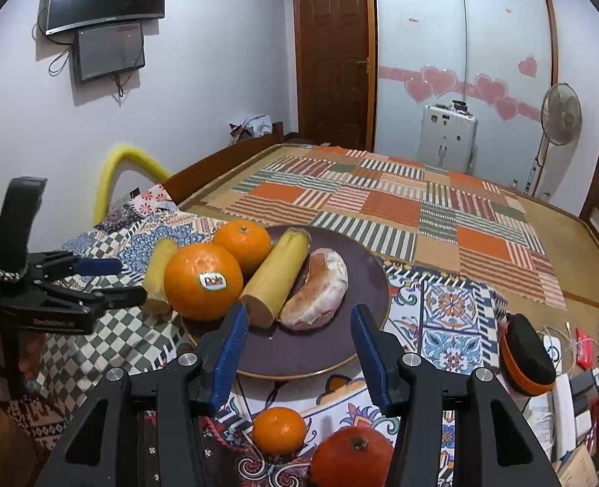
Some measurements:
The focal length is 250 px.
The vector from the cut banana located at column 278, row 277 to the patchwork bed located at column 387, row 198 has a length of 70 cm.
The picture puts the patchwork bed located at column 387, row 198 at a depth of 82 cm.
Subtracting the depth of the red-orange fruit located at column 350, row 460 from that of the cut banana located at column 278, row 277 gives 12 cm.
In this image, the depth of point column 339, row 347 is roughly 18 cm.
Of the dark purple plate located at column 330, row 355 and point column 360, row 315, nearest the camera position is point column 360, row 315.
